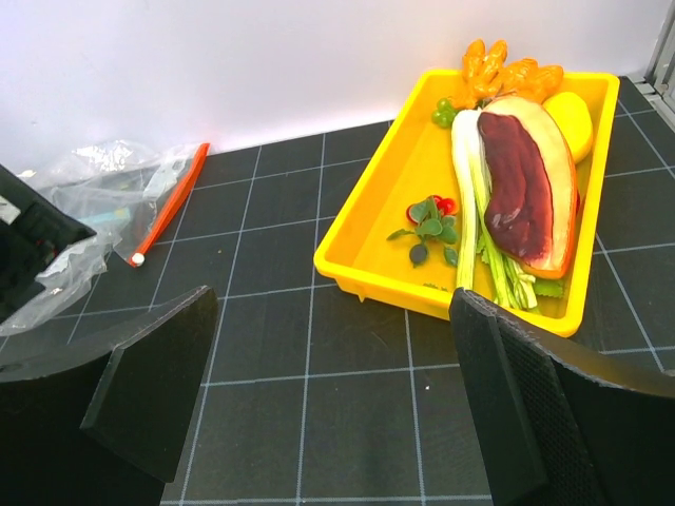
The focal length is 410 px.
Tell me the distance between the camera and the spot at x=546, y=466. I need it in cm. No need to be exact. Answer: 8cm
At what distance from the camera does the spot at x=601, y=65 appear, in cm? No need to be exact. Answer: 60cm
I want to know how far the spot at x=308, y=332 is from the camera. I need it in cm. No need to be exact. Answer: 44cm
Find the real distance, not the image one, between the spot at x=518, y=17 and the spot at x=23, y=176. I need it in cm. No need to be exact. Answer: 85cm
